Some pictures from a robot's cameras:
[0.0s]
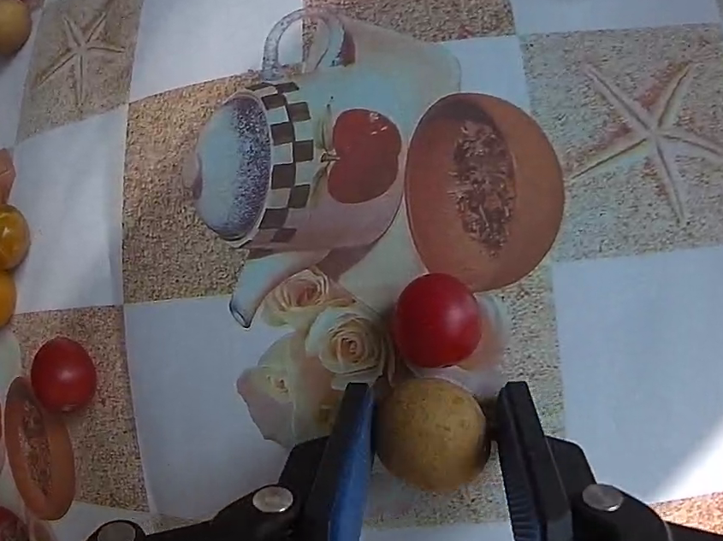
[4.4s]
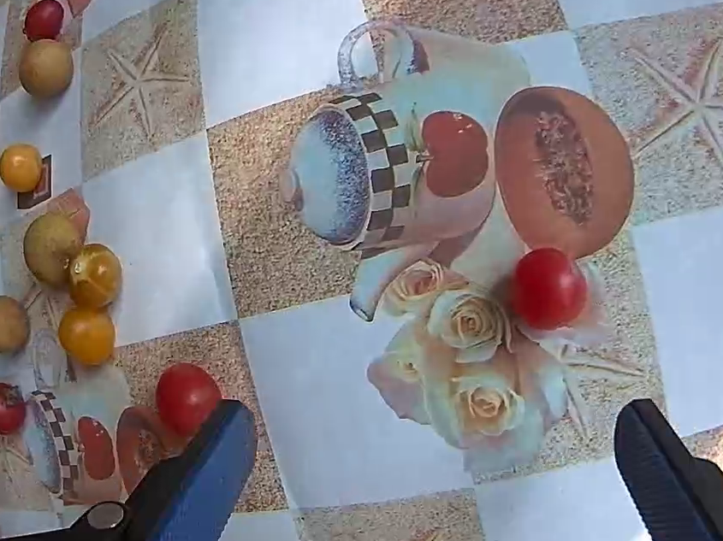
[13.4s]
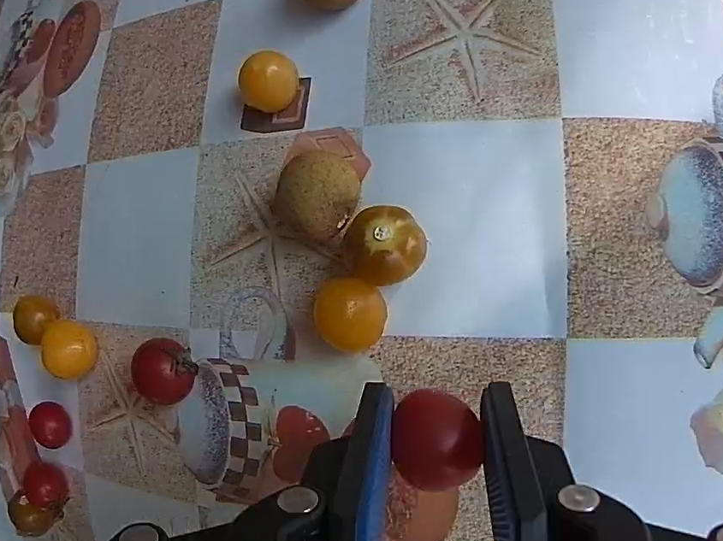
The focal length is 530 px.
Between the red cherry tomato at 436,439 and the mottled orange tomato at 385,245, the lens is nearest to the red cherry tomato.
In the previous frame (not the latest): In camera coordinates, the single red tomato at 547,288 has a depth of 5 inches.
